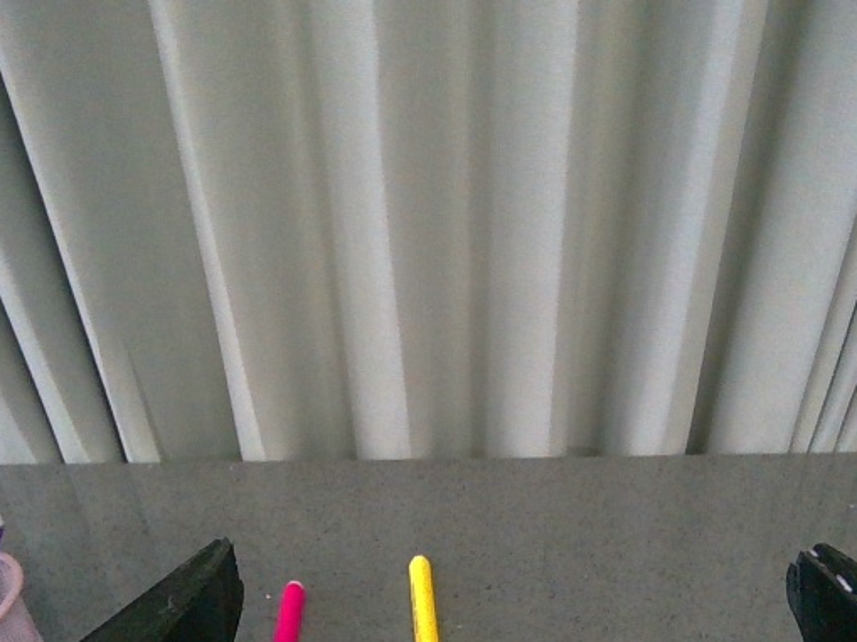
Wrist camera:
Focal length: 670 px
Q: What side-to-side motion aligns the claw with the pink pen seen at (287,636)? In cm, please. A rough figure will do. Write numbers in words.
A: Left: twelve centimetres
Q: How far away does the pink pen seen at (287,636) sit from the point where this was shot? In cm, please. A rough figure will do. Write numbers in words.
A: Forty-five centimetres
